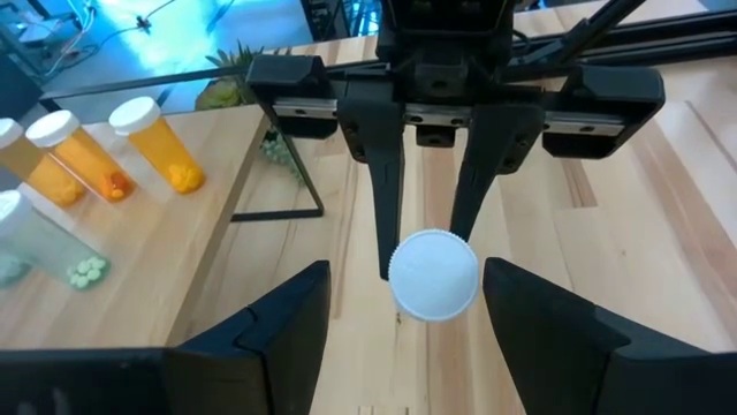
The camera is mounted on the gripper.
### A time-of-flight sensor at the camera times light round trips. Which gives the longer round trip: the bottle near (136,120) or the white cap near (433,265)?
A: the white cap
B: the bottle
B

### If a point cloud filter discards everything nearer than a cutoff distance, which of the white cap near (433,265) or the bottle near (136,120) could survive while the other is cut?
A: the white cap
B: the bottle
B

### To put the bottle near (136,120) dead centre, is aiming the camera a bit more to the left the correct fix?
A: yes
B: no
A

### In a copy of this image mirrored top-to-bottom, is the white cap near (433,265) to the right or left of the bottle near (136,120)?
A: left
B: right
B

